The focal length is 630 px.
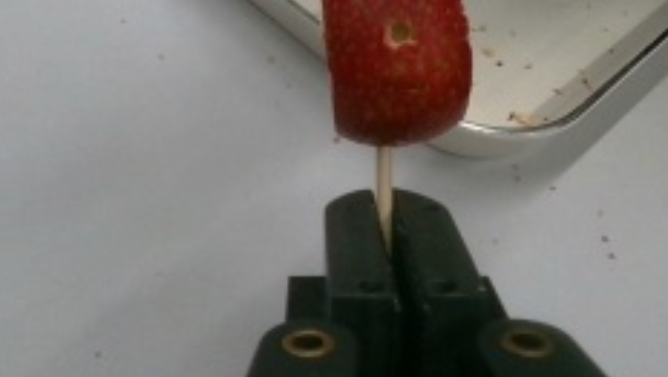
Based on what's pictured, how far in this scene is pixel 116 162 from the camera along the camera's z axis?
15.2cm

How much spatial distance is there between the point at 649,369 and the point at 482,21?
109 millimetres

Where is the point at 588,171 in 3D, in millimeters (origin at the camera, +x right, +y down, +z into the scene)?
(68, -5, 168)

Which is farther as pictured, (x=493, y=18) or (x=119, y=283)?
(x=493, y=18)

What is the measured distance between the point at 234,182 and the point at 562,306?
0.08 meters

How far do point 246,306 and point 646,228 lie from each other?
10.3 cm

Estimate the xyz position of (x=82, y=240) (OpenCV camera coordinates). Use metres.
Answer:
(-0.057, 0.012, 0.140)

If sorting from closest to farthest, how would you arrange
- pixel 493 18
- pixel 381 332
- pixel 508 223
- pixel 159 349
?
pixel 381 332 < pixel 159 349 < pixel 508 223 < pixel 493 18

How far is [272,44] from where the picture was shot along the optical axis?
18.1 centimetres

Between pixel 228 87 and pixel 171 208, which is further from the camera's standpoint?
pixel 228 87

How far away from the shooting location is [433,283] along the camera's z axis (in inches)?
3.00

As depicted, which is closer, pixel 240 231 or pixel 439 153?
pixel 240 231

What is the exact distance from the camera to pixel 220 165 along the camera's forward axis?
156mm

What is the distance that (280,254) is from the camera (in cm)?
14.3

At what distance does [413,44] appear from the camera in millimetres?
74

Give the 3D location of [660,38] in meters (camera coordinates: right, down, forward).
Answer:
(0.089, -0.041, 0.173)

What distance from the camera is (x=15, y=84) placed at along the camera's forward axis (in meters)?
0.16

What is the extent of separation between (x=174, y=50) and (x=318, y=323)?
0.12 m

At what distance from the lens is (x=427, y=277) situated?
77 mm

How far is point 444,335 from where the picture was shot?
0.239 ft

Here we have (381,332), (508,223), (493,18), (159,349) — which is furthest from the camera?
(493,18)

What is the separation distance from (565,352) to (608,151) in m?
0.12

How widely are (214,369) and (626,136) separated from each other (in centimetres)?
12.9
